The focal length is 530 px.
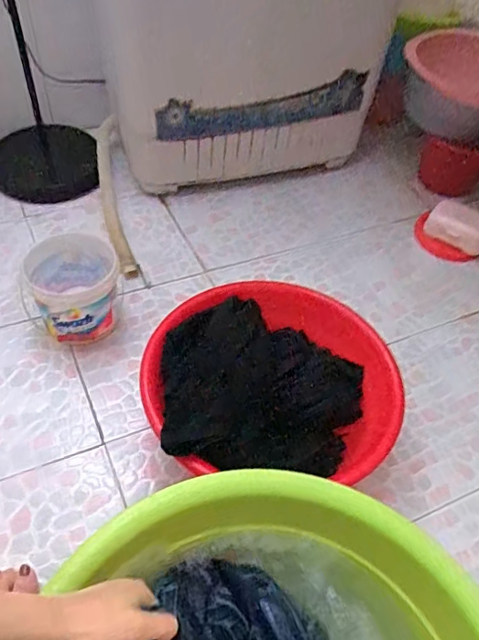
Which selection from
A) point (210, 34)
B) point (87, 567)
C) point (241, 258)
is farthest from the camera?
point (241, 258)

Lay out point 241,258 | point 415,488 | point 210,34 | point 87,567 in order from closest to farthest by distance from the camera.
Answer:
point 87,567 < point 415,488 < point 210,34 < point 241,258

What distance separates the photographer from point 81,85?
1183mm

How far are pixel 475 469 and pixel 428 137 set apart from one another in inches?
30.36

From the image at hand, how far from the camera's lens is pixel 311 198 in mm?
1213

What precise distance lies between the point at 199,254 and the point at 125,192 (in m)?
0.217

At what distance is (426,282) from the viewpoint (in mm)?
1081

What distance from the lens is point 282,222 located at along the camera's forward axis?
3.818ft

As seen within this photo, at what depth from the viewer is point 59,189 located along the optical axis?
1.307 m

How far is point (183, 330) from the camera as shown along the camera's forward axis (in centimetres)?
79.7

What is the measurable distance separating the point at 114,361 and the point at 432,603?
60.1 centimetres

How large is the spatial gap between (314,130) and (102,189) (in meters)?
0.479

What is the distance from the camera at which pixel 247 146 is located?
116.1 centimetres

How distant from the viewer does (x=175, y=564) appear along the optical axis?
582mm

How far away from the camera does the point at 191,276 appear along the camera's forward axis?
1064mm

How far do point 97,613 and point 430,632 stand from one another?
0.365 meters

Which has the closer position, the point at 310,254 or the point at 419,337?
the point at 419,337

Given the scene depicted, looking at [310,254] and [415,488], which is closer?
[415,488]

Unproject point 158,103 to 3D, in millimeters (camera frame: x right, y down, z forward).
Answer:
(-155, -414, 1027)

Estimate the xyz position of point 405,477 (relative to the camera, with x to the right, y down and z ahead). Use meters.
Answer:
(0.258, 0.246, 0.814)

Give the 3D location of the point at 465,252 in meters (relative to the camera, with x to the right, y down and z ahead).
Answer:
(0.478, -0.142, 1.127)

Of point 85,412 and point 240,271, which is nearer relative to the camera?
point 85,412

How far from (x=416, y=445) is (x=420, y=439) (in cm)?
1.4
